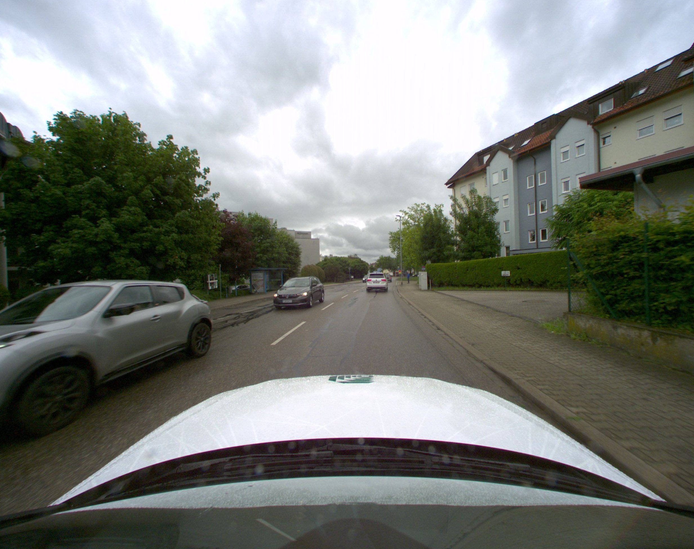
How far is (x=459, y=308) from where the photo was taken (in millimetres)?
10567

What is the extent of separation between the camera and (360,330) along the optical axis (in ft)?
24.5

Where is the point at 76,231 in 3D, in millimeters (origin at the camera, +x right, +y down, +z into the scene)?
(-10351, -1638, 10474)

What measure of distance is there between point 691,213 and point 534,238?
99.9 feet

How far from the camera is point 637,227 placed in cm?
457

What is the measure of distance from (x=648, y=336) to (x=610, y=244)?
1.84 meters

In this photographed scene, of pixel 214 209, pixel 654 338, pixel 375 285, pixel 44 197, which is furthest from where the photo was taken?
pixel 375 285

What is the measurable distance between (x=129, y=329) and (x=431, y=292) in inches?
723

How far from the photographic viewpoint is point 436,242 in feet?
99.6

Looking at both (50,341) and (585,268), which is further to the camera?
(585,268)

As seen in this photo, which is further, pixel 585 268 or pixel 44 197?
pixel 44 197

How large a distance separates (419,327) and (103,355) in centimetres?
660

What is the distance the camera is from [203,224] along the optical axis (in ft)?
46.1

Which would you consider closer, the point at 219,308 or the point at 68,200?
the point at 219,308

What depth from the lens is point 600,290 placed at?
17.0ft

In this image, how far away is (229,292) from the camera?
2101cm

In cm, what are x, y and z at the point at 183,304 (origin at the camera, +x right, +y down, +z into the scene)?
(-301, 54, 505)

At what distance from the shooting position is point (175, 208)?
1211cm

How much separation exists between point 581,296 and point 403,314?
5.41 m

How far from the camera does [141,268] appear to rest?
10510 millimetres

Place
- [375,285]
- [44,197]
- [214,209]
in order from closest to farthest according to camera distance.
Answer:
1. [44,197]
2. [214,209]
3. [375,285]

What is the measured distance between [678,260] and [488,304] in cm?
755

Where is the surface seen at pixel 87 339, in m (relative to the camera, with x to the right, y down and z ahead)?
(-3.05, 0.75, 3.24)
